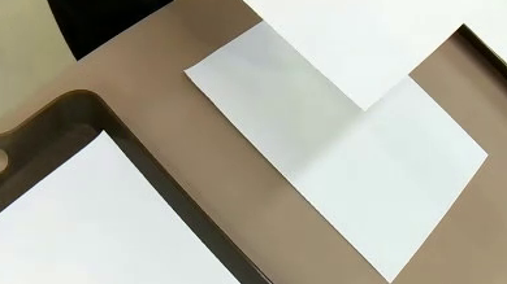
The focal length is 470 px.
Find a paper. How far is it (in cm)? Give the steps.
Pixel: (384, 169)
Opposite edges: (250, 30), (440, 220)
Size in the image = sqrt((440 - 250)^2 + (220 - 30)^2) = 269 px
Actual size ≈ 29.4 cm
Depth = focal length * actual size / size in the image = 470 * 29.4 / 269 = 51.4 cm
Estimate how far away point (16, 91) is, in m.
1.300
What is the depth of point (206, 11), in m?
0.507
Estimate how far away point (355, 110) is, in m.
0.504
